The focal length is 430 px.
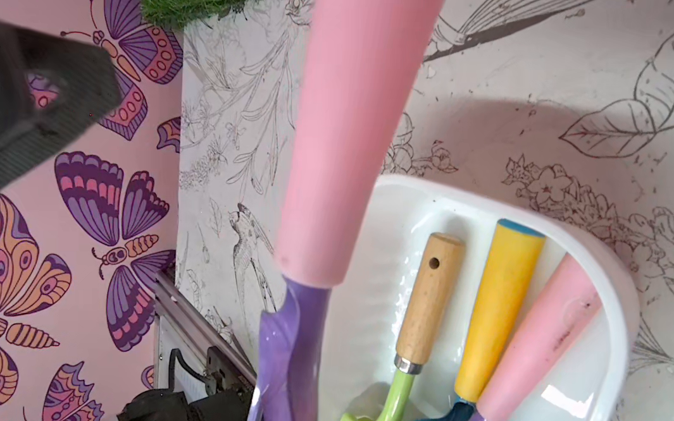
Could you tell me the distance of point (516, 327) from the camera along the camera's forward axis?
0.245 m

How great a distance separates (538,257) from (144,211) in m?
0.606

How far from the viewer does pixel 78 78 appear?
0.312ft

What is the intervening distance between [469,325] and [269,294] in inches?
10.11

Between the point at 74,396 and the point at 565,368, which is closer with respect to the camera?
the point at 565,368

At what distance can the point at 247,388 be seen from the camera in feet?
1.605

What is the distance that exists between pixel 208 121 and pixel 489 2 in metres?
0.377

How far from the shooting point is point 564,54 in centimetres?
23.8

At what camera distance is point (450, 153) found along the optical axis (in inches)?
11.39

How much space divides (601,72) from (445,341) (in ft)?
0.563

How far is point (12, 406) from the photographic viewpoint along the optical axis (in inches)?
23.93

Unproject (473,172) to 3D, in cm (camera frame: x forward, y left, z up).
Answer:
(27.7, -8.5, 2.2)

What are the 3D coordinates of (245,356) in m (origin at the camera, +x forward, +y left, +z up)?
(0.507, 0.113, -0.167)

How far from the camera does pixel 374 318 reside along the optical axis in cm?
31.8

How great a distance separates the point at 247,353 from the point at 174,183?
32.7 cm

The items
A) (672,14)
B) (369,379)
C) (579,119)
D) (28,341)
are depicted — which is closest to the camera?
(672,14)

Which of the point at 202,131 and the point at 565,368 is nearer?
the point at 565,368

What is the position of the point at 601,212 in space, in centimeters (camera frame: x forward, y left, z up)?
(22.7, -13.4, -0.2)

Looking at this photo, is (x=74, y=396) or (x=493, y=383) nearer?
(x=493, y=383)

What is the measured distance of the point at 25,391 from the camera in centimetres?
61.6

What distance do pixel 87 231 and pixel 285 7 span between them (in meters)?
0.444

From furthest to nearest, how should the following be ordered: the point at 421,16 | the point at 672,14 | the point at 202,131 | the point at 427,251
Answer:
the point at 202,131 > the point at 427,251 > the point at 672,14 > the point at 421,16

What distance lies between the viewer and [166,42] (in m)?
0.640
